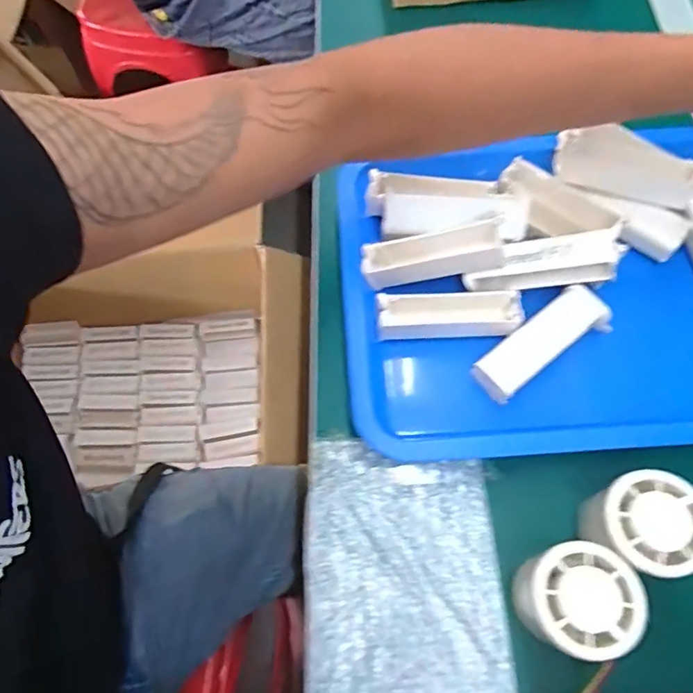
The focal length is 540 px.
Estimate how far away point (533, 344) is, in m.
0.376
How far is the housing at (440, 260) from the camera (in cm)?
40.0
